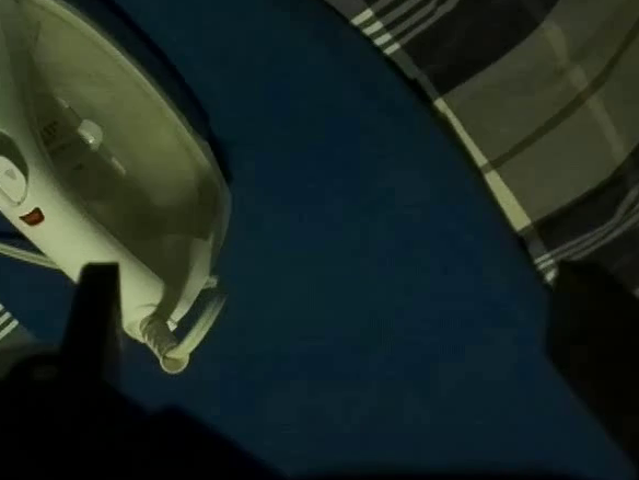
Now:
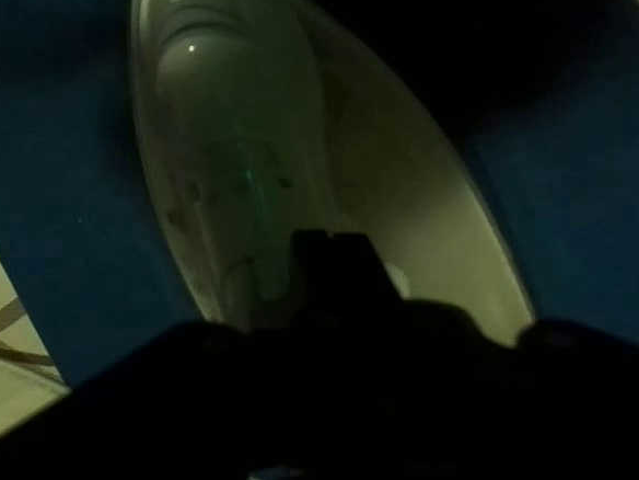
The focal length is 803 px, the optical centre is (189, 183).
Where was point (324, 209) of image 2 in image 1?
[14, 104]
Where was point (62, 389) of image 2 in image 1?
out of view
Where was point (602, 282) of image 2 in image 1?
[251, 107]
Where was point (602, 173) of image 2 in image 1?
[234, 41]
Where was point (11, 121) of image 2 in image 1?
out of view
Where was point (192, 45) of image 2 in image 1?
out of view
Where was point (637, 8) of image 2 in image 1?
out of view
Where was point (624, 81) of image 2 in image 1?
out of view
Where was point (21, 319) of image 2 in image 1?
out of view
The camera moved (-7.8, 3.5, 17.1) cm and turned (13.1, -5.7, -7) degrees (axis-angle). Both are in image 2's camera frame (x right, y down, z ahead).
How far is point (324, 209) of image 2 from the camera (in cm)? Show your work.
In image 1: (14, 104)
Lens distortion: small
Corrected for the turn = (14, 104) rotated by (-13.1, 5.7, 7) degrees = (96, 272)
Shift in x = 96 − 324 = -228 px
Pixels from centre = 96 − 189 = -93 px
Depth = (focal length × move right − pixels from centre × move ahead) ÷ shift = (803 × (-7.8) − (-93) × 17.1) ÷ (-228) = (-6263.4 − (-1590.3)) ÷ (-228) = -4673.1 ÷ (-228) = 20.5 cm
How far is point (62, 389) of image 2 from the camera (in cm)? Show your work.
In image 1: out of view, so can't triangulate
Estimated depth ≈ 38.6 cm
